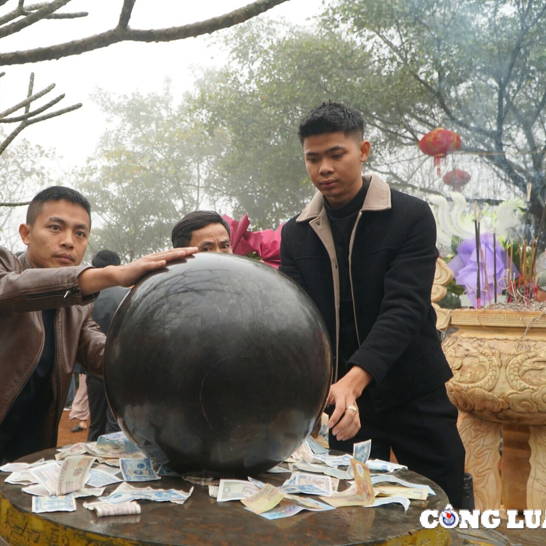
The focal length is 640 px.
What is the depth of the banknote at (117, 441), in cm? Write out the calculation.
Endpoints: (98, 437), (140, 451)
True size ≈ 17.4 cm
Size in the image = √((140 − 98)² + (451 − 437)²) = 44 px
Depth = focal length × true size / size in the image = 640 × 17.4 / 44 = 253.1 cm
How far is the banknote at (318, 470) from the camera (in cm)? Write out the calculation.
Endpoints: (291, 464), (351, 477)
True size ≈ 21.0 cm
Size in the image = √((351 − 291)² + (477 − 464)²) = 61 px
Depth = focal length × true size / size in the image = 640 × 21.0 / 61 = 220.3 cm
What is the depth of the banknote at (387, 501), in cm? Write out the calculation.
Endpoints: (364, 506), (406, 511)
True size ≈ 12.4 cm
Size in the image = √((406 − 364)² + (511 − 506)²) = 42 px
Depth = focal length × true size / size in the image = 640 × 12.4 / 42 = 189.0 cm
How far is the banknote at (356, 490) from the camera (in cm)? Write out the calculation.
Endpoints: (319, 497), (375, 497)
True size ≈ 16.5 cm
Size in the image = 375 − 319 = 56 px
Depth = focal length × true size / size in the image = 640 × 16.5 / 56 = 188.6 cm
